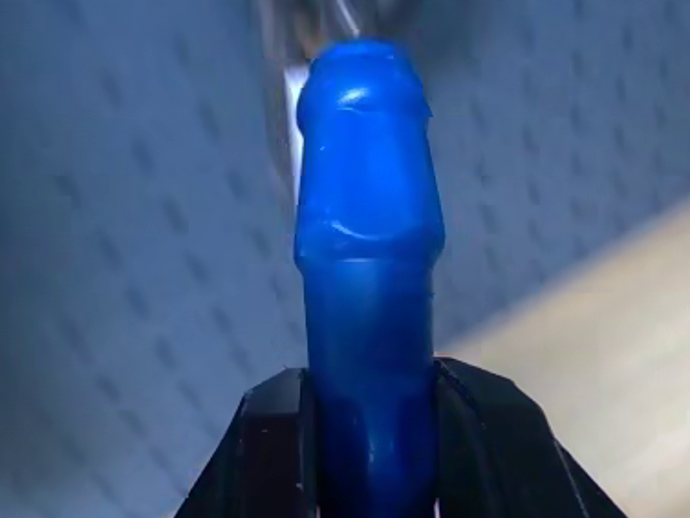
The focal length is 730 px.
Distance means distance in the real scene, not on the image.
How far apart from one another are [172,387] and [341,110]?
172mm

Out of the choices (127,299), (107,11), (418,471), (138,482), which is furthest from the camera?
(138,482)

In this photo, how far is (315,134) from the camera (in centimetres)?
10.1

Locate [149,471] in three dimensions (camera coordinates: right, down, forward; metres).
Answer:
(-0.074, 0.080, 0.263)

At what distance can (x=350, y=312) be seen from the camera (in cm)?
9.0

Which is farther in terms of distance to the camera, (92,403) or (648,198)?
(648,198)

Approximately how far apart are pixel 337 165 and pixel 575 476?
0.157 ft

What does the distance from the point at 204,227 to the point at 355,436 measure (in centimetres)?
14.8

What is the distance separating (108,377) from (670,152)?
0.26 metres

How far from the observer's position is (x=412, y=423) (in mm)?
89

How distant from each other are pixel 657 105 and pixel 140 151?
223 mm

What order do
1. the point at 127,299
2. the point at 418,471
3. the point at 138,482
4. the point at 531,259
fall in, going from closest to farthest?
the point at 418,471
the point at 127,299
the point at 138,482
the point at 531,259

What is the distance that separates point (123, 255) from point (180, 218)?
2.0 centimetres

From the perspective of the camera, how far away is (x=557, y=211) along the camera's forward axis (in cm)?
31.6

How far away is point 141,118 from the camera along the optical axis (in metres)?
0.20

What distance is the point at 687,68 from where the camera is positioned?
31.5 centimetres

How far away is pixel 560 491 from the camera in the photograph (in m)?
0.07

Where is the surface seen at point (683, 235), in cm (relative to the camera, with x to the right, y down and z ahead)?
(15.7, -1.0, 34.6)

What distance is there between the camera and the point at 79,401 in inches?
9.15

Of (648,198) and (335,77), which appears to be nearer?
(335,77)

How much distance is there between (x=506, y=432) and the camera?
78 millimetres

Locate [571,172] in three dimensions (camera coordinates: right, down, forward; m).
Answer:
(0.093, -0.035, 0.309)

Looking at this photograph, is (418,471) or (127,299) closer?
(418,471)
